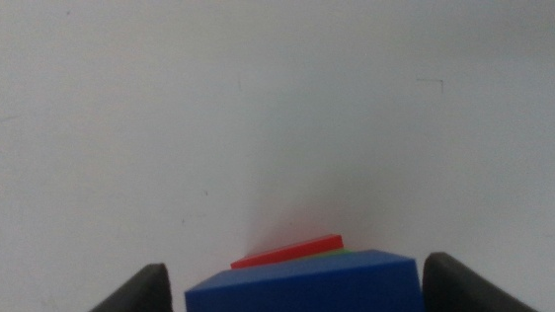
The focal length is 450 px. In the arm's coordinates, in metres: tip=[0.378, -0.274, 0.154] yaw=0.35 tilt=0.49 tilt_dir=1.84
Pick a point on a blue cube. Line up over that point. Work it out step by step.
Blue cube: at (303, 306)
Spot straight below the gripper: (303, 294)
Offset right in the picture ≈ -0.002 m
Offset up in the picture ≈ 0.001 m
Picture right, in the arm's axes = (cos(yaw), sin(yaw)) = (cos(0.35), sin(0.35)) = (0.939, 0.343)
Picture up, in the arm's axes = (-sin(yaw), cos(yaw)) = (-0.343, 0.939)
Move = offset right × picture right + offset up × picture up = -0.002 × (0.939, 0.343) + 0.001 × (-0.343, 0.939) = (-0.002, 0.000) m
Target = tip + move = (0.378, -0.274) + (-0.002, 0.000) = (0.376, -0.274) m
Distance to move = √((-0.002)² + 0.000²) = 0.002 m
Lined up before moving (within 0.02 m)? 0.002 < 0.02, so yes
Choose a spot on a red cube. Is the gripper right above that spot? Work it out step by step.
Red cube: at (288, 251)
Spot straight below the gripper: (303, 294)
Offset right in the picture ≈ 0.001 m
Offset up in the picture ≈ 0.007 m
Picture right, in the arm's axes = (cos(yaw), sin(yaw)) = (cos(0.35), sin(0.35)) = (0.939, 0.343)
Picture up, in the arm's axes = (-sin(yaw), cos(yaw)) = (-0.343, 0.939)
Move = offset right × picture right + offset up × picture up = 0.001 × (0.939, 0.343) + 0.007 × (-0.343, 0.939) = (-0.001, 0.007) m
Target = tip + move = (0.378, -0.274) + (-0.001, 0.007) = (0.377, -0.267) m
Distance to move = √((-0.001)² + 0.007²) = 0.007 m
Lined up (within 0.02 m)? 0.007 < 0.02, so yes
